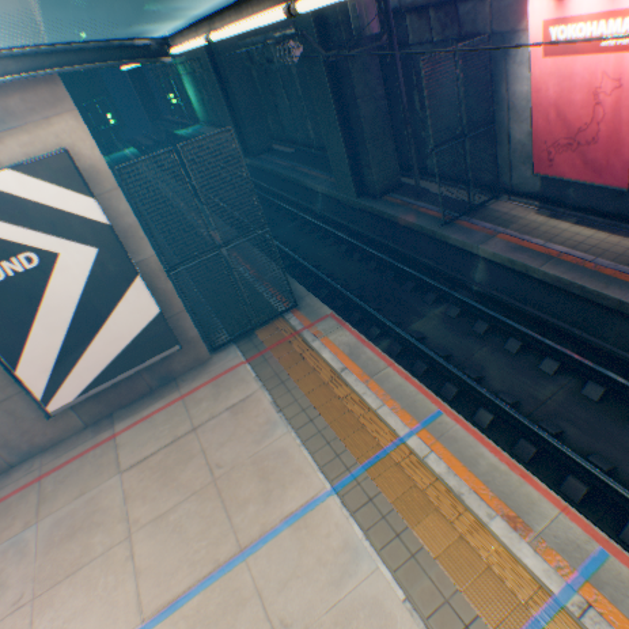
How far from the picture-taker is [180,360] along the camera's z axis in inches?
426

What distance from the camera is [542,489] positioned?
246 inches

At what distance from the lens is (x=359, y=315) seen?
1264 cm

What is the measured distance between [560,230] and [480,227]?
2217 millimetres

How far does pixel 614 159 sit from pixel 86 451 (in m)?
13.3

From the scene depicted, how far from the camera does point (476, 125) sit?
517 inches

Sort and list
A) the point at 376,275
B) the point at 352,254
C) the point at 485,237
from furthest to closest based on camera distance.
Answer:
the point at 352,254
the point at 376,275
the point at 485,237

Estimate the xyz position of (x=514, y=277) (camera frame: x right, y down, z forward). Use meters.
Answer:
(5.36, -1.00, 11.12)

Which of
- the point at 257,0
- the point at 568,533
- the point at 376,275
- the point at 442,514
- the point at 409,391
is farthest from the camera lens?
the point at 376,275

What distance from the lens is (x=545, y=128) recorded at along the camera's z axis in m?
10.3

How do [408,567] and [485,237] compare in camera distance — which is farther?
[485,237]

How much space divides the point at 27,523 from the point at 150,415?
104 inches

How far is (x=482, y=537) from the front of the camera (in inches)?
236

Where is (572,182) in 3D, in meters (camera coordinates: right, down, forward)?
(7.15, -3.65, 11.16)

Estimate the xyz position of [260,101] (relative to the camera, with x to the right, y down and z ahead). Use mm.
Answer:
(-3527, -14268, 28227)

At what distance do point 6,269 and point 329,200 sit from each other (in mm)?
13727

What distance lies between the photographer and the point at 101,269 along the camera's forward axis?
8338 millimetres

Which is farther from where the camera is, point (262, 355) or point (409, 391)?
point (262, 355)

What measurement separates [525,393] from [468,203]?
665 cm

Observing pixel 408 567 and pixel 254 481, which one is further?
pixel 254 481

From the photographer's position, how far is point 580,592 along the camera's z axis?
205 inches

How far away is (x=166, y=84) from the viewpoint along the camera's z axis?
170 ft

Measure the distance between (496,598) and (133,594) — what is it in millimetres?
5126
